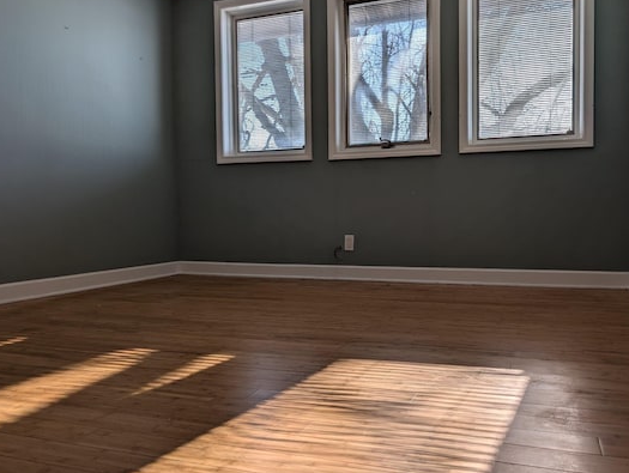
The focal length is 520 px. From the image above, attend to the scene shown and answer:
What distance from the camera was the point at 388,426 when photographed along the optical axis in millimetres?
1177

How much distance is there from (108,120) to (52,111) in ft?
1.62

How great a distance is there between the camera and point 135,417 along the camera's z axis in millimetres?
1270

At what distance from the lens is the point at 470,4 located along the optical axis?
11.8 feet

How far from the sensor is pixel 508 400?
132cm

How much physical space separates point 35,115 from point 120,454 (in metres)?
2.80

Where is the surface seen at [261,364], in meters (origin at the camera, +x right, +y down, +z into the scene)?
(-0.17, 0.42, 1.69)

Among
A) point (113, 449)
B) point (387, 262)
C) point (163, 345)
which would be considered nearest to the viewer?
point (113, 449)

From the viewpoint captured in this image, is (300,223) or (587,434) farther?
(300,223)

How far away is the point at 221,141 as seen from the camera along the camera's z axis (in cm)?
434

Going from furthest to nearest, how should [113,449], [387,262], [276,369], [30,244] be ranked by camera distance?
[387,262], [30,244], [276,369], [113,449]

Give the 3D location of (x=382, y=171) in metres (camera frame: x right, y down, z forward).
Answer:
(0.51, -0.49, 3.87)

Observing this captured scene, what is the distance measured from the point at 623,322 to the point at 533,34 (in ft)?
7.20

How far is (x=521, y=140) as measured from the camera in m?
3.52

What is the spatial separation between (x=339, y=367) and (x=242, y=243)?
108 inches

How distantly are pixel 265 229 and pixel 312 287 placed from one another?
894mm

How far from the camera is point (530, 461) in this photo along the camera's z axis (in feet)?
3.22

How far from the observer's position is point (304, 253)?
4.09 metres

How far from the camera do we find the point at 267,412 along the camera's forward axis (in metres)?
1.28

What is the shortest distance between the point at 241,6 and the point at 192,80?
0.73 m

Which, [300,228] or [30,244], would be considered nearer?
[30,244]

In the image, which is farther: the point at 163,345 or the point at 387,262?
the point at 387,262

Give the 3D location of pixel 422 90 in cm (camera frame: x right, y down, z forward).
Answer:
(80, -108, 380)
